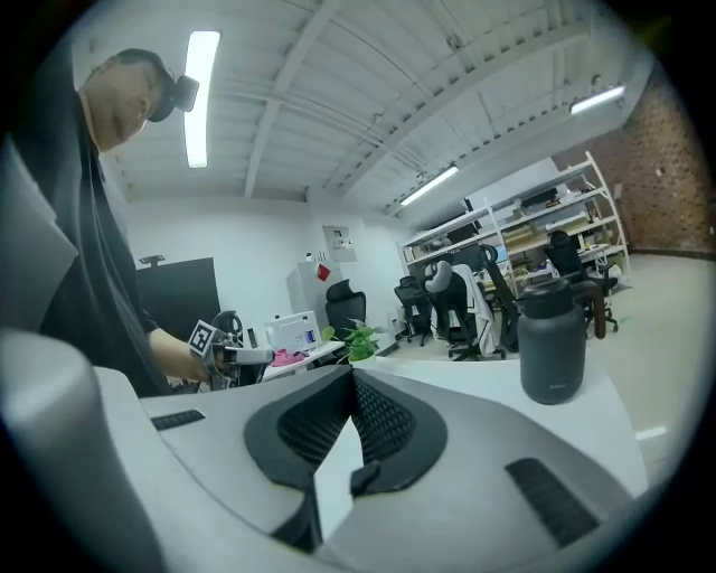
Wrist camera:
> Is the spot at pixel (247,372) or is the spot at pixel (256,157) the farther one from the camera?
the spot at pixel (256,157)
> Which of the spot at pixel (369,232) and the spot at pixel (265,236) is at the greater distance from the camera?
the spot at pixel (369,232)
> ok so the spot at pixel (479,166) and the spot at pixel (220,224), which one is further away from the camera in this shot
the spot at pixel (479,166)
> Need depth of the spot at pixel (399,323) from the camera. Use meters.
3.1 m
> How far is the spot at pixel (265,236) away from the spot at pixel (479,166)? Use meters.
4.0 m
